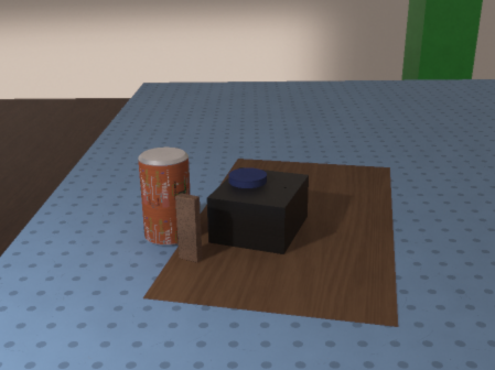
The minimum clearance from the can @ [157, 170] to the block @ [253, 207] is 3 centimeters.
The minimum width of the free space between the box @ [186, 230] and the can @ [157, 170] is 3 centimeters.
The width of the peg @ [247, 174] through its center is 5 centimeters.
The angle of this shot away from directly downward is 69°.
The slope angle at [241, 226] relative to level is 90°.
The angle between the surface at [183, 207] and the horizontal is 90°.
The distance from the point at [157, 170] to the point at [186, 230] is 9 centimeters.
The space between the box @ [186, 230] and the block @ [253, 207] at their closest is 4 centimeters.
